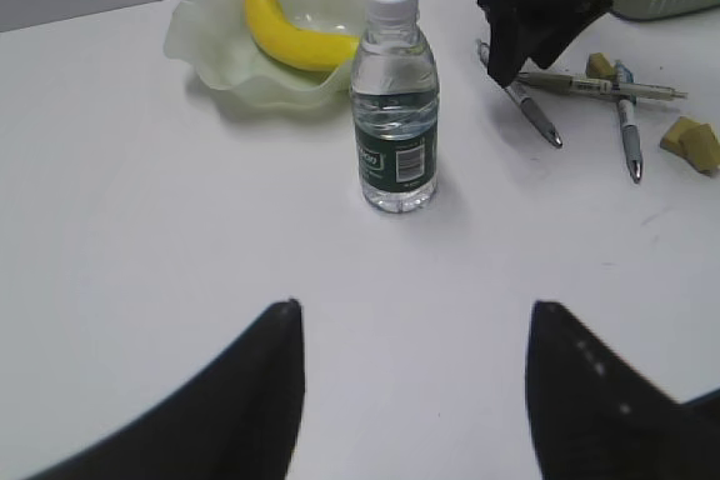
A list sorted from nearest to farthest from the camera puts the banana before the bottle at x=393, y=78. Is that order wrong or correct?
wrong
Measuring how far the dull yellow eraser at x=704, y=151 is from the bottle at x=393, y=78, with the tape's end hooked on the bottle at x=393, y=78, which way does the tape run across the photo: right or left?
right
If both were equally far from the lens, would the bottle at x=393, y=78 block less of the view behind it than the dull yellow eraser?
no
Which one would be too big for the other's tight-fitting case, the dull yellow eraser or the bottle at x=393, y=78?
the bottle
If a background remover erased everything farther away than the nearer of the banana and the bottle at x=393, y=78, would the banana survive?
no
In standard image coordinates, is the x value of the dull yellow eraser greater than half the image width?
yes
